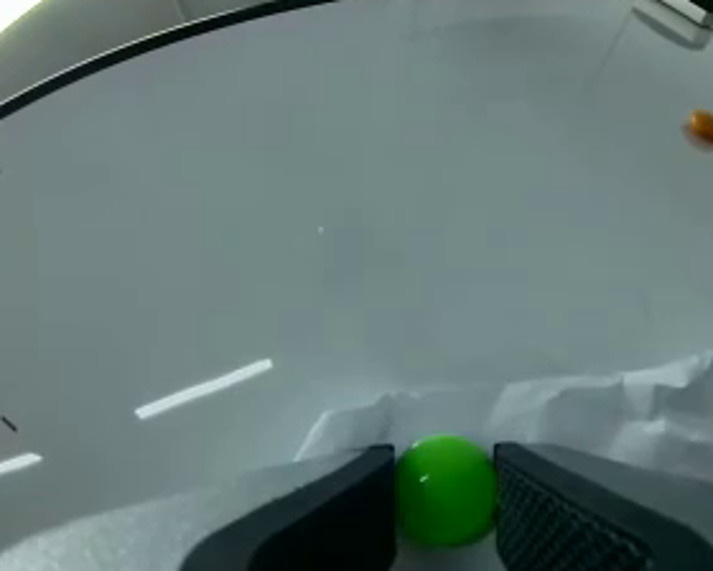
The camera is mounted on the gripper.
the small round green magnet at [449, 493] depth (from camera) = 10 cm
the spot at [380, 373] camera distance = 14 cm
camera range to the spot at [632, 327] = 13 cm
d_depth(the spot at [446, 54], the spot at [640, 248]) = 9 cm
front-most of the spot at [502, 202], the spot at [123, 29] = the spot at [502, 202]
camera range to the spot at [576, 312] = 14 cm
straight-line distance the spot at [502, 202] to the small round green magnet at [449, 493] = 13 cm
